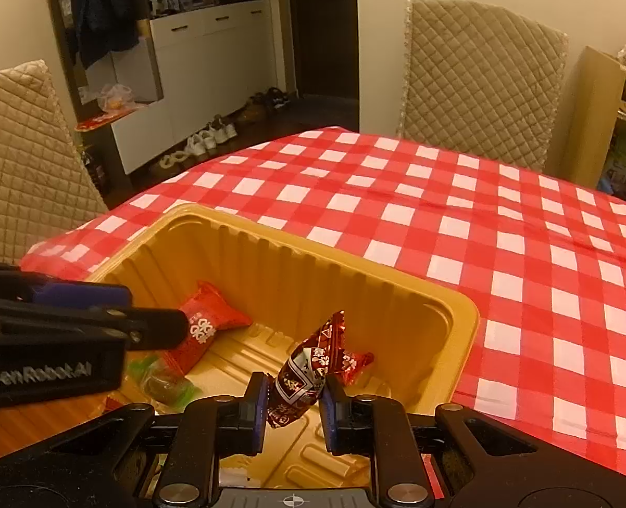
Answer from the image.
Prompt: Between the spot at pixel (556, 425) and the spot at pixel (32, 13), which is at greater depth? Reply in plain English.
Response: Between the spot at pixel (556, 425) and the spot at pixel (32, 13), the object deeper in the scene is the spot at pixel (32, 13).

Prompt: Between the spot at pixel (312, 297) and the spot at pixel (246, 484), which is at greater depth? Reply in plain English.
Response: Between the spot at pixel (312, 297) and the spot at pixel (246, 484), the object deeper in the scene is the spot at pixel (312, 297).

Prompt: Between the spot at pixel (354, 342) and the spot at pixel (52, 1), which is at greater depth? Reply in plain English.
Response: Between the spot at pixel (354, 342) and the spot at pixel (52, 1), the object deeper in the scene is the spot at pixel (52, 1).

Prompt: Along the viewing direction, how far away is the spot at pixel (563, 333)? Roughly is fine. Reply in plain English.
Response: The distance from the camera to the spot at pixel (563, 333) is 25 cm.

